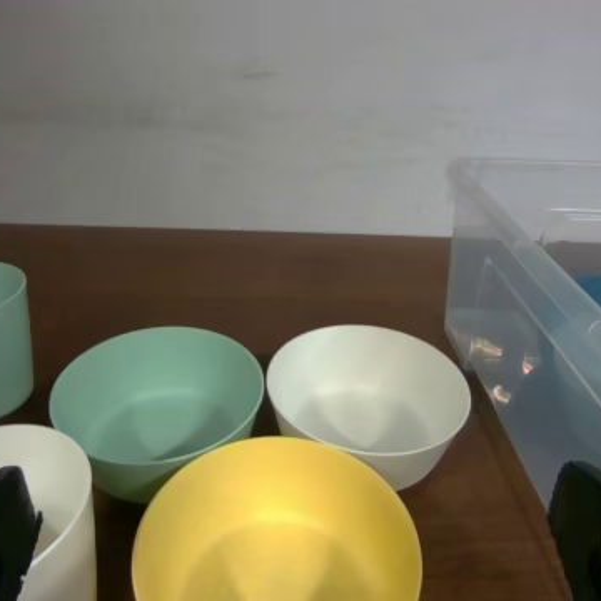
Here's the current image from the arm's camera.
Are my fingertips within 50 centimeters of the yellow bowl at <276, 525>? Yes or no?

yes

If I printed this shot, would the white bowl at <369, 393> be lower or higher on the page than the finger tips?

higher

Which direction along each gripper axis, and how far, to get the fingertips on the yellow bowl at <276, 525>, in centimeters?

left by 1.1 centimeters, down by 15.7 centimeters and forward by 13.2 centimeters

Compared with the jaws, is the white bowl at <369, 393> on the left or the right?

right

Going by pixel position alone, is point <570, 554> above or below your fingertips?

below

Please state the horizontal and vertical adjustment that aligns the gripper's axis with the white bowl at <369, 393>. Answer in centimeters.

right by 5.0 centimeters and down by 15.1 centimeters

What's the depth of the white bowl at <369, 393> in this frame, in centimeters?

~37.9 centimeters

